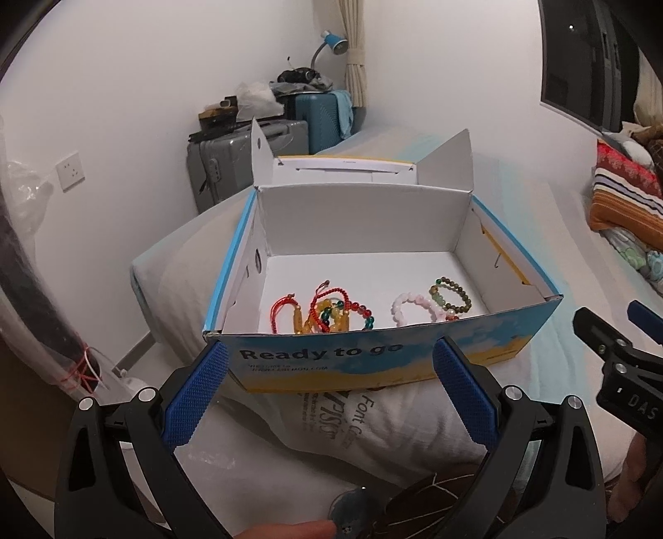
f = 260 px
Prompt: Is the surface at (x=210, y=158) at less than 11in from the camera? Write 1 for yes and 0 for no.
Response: 0

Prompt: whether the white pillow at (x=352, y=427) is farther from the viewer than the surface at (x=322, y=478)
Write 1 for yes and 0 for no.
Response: 0

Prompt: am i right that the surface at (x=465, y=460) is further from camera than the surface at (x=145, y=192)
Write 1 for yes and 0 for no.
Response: 0

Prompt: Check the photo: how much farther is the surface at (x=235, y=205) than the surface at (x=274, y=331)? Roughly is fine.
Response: roughly 9in

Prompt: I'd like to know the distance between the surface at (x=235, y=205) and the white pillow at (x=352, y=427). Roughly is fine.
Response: roughly 19in

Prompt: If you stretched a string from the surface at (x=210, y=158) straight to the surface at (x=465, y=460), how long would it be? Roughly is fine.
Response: roughly 37in

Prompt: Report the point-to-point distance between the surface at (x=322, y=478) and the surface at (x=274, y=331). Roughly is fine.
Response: roughly 22in

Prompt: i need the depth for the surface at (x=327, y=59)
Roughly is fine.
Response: roughly 42in

